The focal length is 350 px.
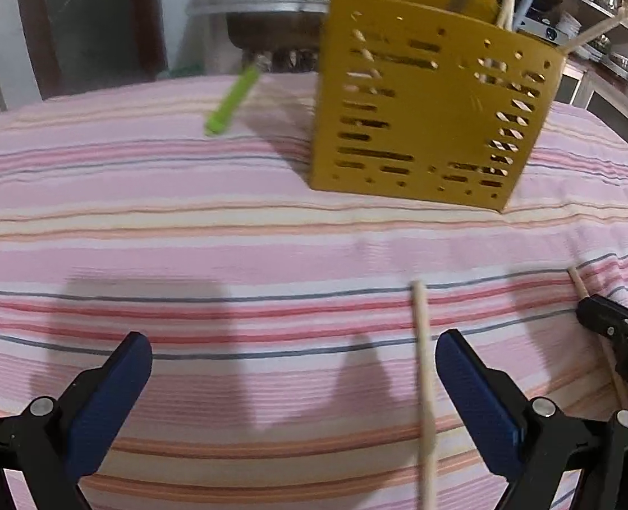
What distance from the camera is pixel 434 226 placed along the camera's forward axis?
216 mm

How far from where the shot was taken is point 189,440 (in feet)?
0.41

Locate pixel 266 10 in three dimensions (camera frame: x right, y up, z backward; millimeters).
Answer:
(-110, 607, -704)

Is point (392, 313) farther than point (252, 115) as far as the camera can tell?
No

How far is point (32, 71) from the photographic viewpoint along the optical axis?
1022 mm

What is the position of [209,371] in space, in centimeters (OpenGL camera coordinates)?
(-4.6, -5.3, -14.4)

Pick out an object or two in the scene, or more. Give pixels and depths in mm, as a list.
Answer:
- loose chopstick (423, 419): 137 mm
- mustard perforated utensil holder (426, 104): 180 mm
- green utensil (232, 102): 239 mm
- striped tablecloth (179, 229): 193 mm

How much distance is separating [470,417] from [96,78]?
172.2 centimetres

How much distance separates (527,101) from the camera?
172 mm

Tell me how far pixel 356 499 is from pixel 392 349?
7.3cm

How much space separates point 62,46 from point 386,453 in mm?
1734

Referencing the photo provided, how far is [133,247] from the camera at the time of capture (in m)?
0.18

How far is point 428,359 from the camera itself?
15.6 cm

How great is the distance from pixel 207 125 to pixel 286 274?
157mm

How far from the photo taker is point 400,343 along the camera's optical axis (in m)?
0.16

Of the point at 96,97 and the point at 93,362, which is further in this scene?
the point at 96,97

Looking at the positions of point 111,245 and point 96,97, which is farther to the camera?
point 96,97

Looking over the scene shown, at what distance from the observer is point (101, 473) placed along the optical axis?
105 millimetres
